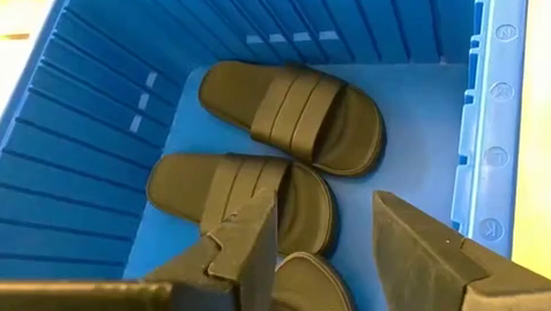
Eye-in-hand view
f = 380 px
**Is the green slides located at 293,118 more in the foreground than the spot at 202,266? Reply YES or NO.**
NO.

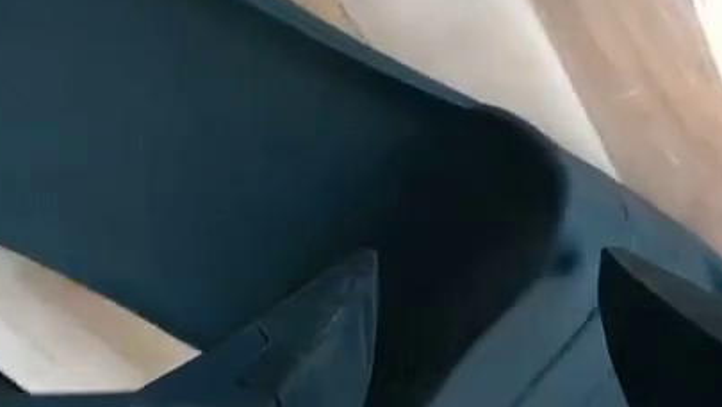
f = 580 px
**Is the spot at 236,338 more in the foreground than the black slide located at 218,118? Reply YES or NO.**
YES.

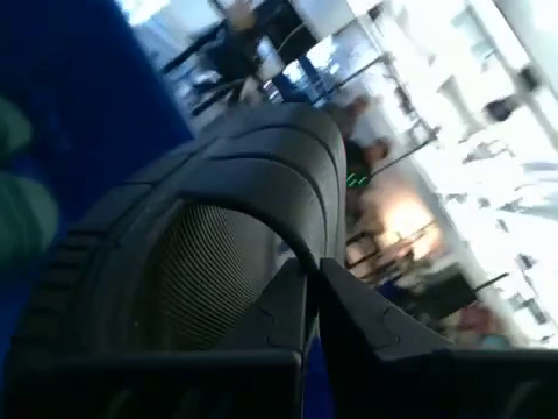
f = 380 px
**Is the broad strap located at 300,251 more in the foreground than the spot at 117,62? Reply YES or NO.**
YES.

